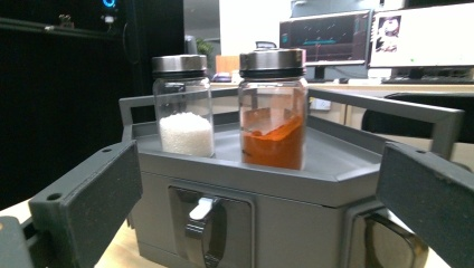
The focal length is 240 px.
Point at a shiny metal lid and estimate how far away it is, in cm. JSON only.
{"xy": [185, 63], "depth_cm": 24.6}
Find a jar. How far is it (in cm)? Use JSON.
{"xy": [274, 85], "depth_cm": 20.3}
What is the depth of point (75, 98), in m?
1.349
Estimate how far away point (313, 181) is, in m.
0.162
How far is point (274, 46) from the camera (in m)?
2.645
